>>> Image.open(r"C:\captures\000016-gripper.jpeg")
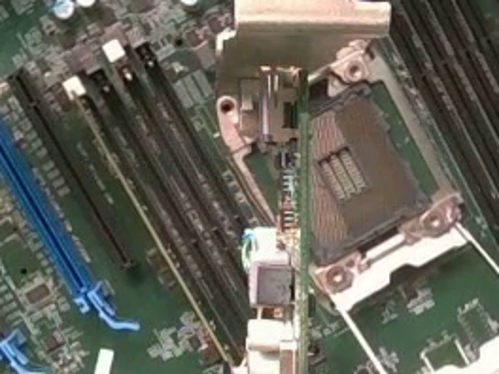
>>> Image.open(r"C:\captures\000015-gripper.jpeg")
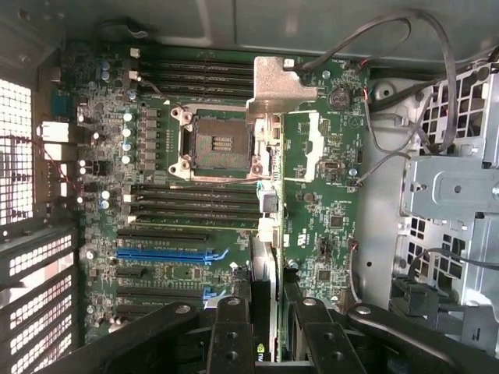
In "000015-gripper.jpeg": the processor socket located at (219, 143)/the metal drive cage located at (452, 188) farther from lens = processor socket
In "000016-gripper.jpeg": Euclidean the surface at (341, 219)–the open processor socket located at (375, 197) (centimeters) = 1.7
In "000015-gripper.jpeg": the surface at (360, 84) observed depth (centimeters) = 30.5
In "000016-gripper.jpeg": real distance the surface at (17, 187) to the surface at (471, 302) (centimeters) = 19.6
